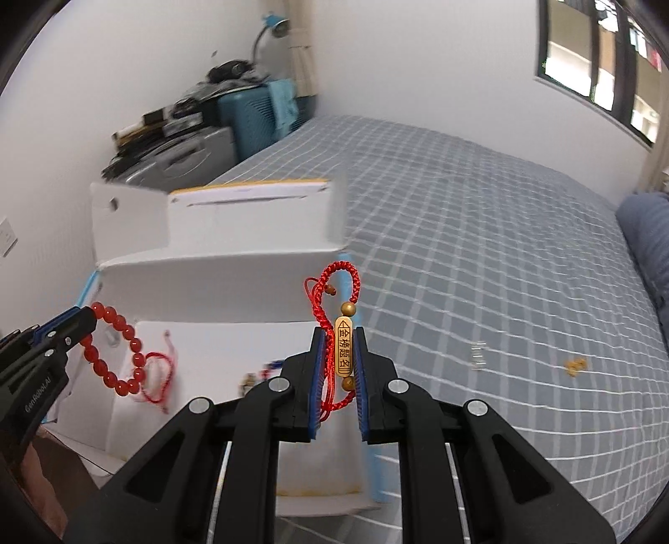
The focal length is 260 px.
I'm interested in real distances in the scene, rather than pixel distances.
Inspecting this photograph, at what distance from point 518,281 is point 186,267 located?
0.543 metres

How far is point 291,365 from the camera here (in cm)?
9.1

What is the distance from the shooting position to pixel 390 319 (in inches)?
13.57

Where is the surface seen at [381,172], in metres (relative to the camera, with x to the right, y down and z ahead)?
(0.119, -0.300, 0.727)

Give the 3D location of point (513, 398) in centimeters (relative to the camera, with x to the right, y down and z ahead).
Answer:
(22.2, 16.2, 24.9)

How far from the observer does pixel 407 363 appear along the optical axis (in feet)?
0.968

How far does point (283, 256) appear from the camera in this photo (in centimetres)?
26.0

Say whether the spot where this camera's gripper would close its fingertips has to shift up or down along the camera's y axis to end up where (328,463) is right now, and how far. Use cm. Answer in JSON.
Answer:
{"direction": "down", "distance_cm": 15.9}

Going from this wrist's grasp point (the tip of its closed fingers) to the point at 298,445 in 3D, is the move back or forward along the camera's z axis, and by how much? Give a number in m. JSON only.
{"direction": "forward", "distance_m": 0.095}

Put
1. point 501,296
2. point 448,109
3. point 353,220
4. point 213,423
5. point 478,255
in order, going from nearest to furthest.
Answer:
point 213,423, point 501,296, point 478,255, point 353,220, point 448,109

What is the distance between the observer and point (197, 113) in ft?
2.130

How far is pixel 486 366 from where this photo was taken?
0.288m

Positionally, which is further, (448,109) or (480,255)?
(448,109)

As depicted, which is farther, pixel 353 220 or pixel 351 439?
pixel 353 220

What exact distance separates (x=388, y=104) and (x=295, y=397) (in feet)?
3.911

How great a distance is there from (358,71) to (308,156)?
53.8 centimetres

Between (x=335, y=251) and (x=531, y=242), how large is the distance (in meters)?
0.543

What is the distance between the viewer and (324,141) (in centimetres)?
89.5

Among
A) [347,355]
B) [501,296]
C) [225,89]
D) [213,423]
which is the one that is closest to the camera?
[213,423]

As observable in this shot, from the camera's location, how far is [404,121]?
0.971m

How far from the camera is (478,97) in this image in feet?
2.490

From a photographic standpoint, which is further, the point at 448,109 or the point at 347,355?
the point at 448,109

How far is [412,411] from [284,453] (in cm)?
22.5

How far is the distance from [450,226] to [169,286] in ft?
1.785

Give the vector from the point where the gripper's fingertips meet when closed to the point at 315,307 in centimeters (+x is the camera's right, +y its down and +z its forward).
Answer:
(-1.5, -1.8, 0.4)

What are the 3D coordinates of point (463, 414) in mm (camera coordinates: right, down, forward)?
(37, 43, 64)

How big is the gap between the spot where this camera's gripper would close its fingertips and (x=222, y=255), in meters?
0.184
